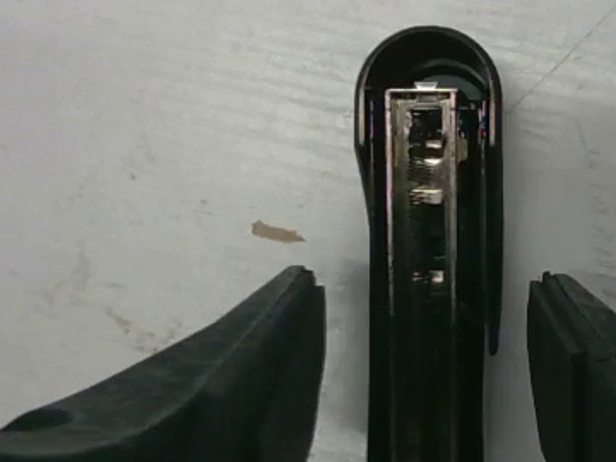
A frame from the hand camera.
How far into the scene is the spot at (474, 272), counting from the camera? It's 137 mm away.
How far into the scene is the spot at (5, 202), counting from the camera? It's 197 mm away.
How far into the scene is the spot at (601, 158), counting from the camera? It's 151 mm away.
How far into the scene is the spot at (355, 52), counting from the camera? It's 166 mm away.
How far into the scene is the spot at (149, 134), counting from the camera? It's 183 mm away.
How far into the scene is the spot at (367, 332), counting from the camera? It's 170 mm away.
